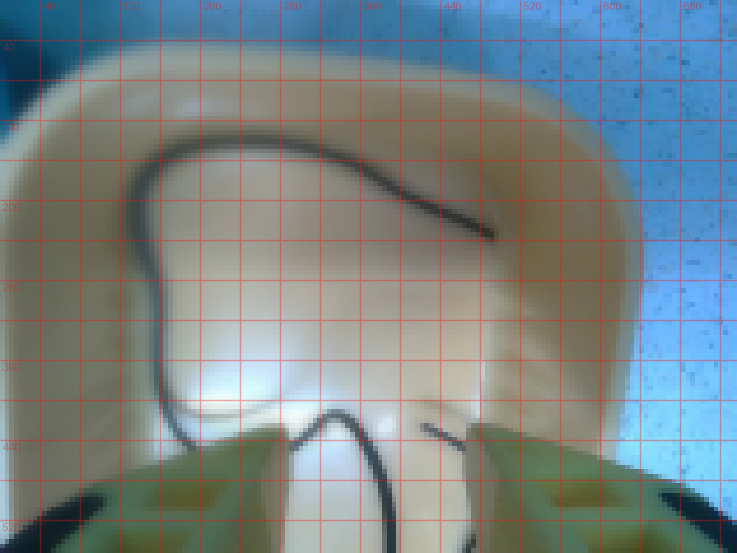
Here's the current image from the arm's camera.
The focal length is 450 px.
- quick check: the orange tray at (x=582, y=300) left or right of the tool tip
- right
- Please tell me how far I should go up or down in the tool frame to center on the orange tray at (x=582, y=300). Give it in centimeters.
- up 0.7 centimetres
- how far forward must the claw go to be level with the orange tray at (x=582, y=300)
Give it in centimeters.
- 5.2 centimetres
